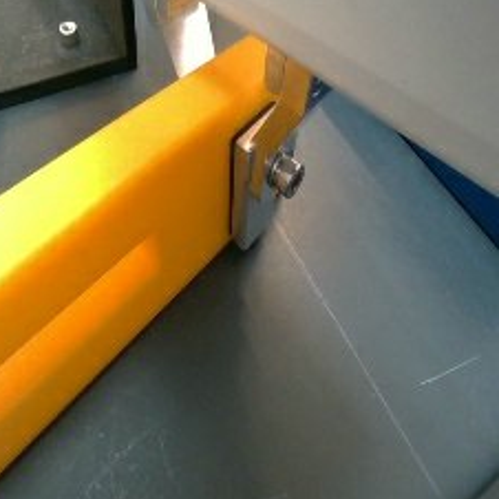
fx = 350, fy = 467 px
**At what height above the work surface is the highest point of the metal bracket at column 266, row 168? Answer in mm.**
around 58 mm

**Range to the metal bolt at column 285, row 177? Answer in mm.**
around 122 mm

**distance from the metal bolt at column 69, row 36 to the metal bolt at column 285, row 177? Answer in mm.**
around 142 mm

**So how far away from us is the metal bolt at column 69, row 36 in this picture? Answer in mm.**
around 187 mm

